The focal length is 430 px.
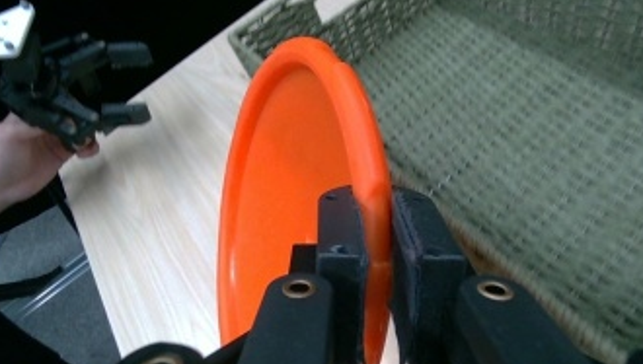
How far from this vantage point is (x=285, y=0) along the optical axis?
1.269ft

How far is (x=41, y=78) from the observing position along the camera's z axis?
40.9 cm

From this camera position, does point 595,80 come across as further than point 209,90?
No

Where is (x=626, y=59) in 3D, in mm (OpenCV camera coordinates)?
(262, -106, 359)

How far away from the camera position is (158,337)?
1.223ft

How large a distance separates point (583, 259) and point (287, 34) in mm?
314

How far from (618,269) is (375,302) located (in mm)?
268

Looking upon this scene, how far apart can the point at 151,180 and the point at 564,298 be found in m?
0.429

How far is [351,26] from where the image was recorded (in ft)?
1.452

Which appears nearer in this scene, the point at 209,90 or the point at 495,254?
the point at 495,254

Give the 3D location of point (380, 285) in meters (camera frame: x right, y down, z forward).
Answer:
(0.013, 0.022, 0.090)

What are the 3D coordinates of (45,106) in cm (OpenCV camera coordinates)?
(-25.9, -7.1, 40.1)

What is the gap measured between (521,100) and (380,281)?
346 mm

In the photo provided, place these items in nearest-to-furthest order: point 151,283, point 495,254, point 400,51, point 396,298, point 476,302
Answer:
point 476,302, point 396,298, point 495,254, point 151,283, point 400,51

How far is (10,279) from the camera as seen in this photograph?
157.7 cm

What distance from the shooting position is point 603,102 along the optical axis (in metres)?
0.349

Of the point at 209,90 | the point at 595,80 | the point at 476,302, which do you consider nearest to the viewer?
the point at 476,302

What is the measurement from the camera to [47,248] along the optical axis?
1.596 meters

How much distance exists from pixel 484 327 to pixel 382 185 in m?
0.041

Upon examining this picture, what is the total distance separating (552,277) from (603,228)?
5.2cm

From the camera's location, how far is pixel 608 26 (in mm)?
353

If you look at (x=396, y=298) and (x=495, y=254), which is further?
(x=495, y=254)

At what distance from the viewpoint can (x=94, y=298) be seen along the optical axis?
4.590ft
